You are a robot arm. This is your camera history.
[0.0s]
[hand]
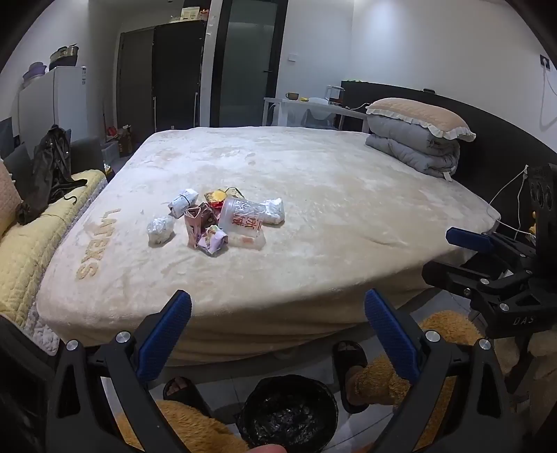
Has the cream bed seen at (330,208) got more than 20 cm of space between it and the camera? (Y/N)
Y.

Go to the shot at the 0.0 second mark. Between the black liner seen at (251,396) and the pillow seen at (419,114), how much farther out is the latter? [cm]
53.5 cm.

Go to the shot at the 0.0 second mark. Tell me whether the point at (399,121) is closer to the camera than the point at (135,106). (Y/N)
Y.

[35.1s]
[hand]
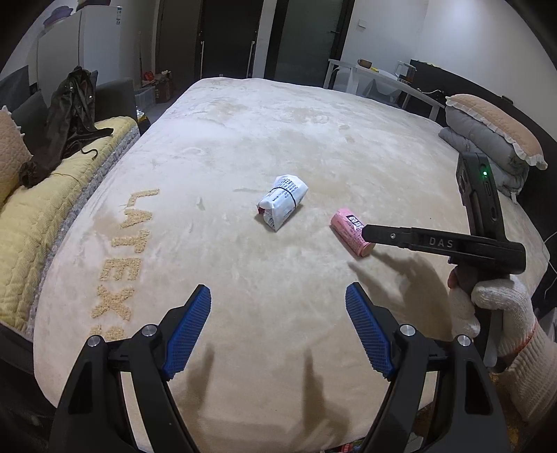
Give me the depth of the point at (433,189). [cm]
44.0 cm.

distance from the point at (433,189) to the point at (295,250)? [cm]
44.1 cm.

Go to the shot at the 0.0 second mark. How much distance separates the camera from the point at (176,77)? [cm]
145.6 cm.

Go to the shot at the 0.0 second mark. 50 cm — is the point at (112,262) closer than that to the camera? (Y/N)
Y.

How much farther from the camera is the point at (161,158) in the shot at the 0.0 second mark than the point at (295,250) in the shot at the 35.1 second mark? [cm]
48.4 cm.

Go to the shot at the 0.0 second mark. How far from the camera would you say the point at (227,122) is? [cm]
209.9 cm.

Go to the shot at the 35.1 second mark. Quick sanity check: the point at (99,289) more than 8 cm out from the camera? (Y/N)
Y.

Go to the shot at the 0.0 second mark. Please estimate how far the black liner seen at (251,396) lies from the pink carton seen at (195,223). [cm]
42.5 cm.

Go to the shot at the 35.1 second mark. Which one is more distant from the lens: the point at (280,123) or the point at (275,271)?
The point at (280,123).

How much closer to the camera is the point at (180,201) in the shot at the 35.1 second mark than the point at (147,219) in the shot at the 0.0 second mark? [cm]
13.7 cm.

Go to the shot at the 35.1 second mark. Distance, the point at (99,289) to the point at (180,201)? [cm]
16.2 cm.

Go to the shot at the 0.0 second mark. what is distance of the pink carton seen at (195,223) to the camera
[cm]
33.9 cm.

